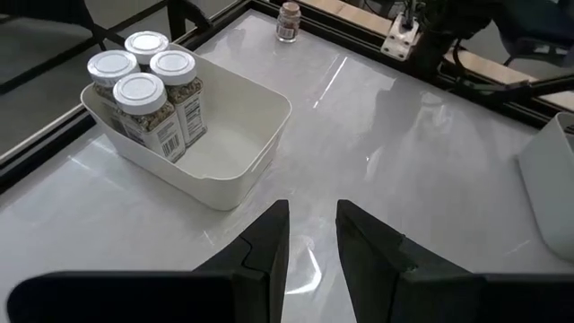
1. For a narrow frame that holds only half the photo, right or left, which half should go in so the white-topped spice jar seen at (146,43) is excluded?
Right
2. From the camera's view, which way would the white-topped spice jar have to be slid to move it toward the gripper, right or left?
Right
